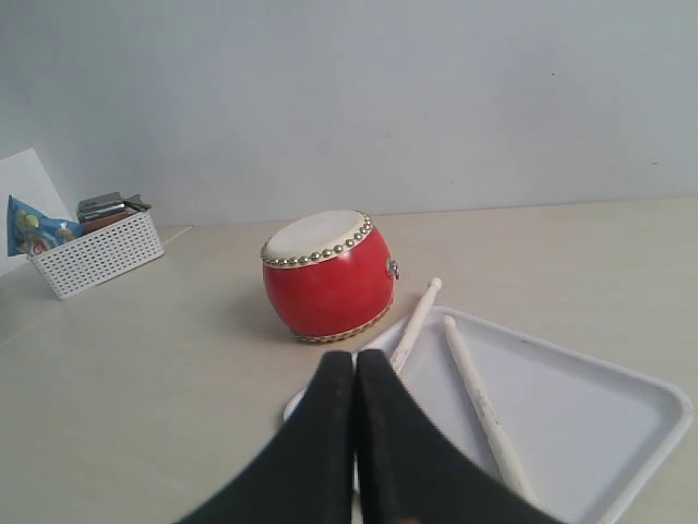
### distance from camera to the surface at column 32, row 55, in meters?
Estimated at 1.156 meters.

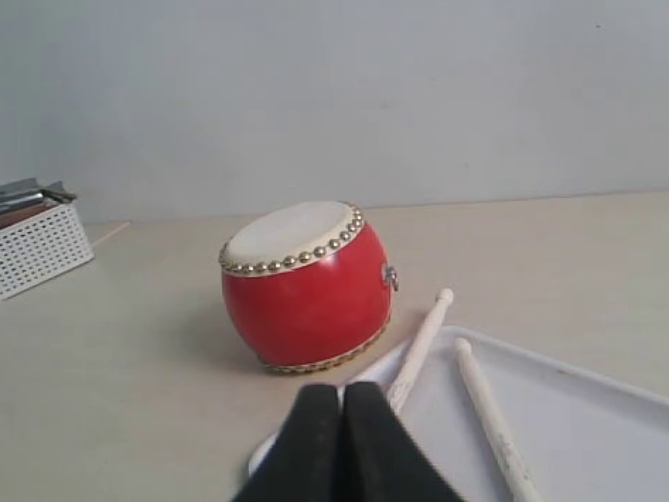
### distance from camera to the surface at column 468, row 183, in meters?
Estimated at 0.780 meters.

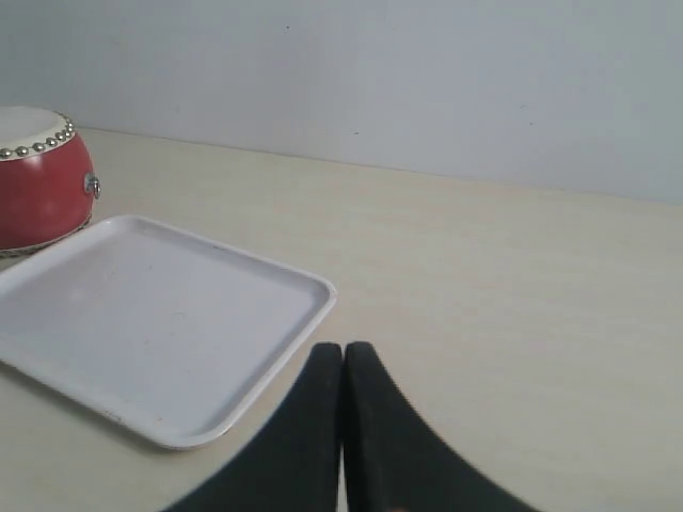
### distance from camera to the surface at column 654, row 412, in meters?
Estimated at 0.354 meters.

